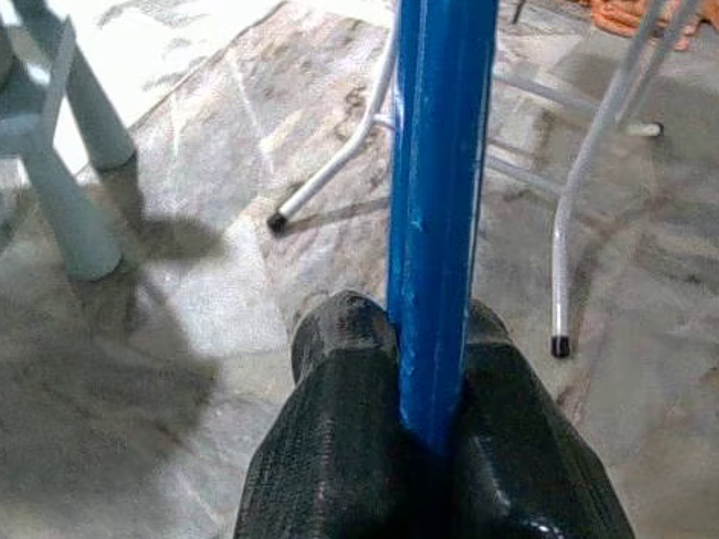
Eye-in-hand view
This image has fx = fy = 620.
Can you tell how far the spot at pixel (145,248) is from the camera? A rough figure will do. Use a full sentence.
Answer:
Seen from the camera, the spot at pixel (145,248) lies at a depth of 98 cm.
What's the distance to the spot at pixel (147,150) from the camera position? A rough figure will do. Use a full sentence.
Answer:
The distance from the camera to the spot at pixel (147,150) is 111 cm.
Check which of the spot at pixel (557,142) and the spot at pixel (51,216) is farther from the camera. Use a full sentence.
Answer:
Measured from the camera, the farther of the spot at pixel (557,142) and the spot at pixel (51,216) is the spot at pixel (557,142).
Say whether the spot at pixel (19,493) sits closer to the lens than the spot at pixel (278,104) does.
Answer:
Yes.
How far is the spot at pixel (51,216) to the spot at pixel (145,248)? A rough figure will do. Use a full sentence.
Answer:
The actual distance between the spot at pixel (51,216) and the spot at pixel (145,248) is close to 16 cm.
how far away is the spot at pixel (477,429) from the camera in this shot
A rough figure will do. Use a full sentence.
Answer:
In camera coordinates, the spot at pixel (477,429) has a depth of 6 cm.
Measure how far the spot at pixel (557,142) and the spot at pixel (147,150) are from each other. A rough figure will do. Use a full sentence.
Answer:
The estimated distance from the spot at pixel (147,150) to the spot at pixel (557,142) is 74 cm.
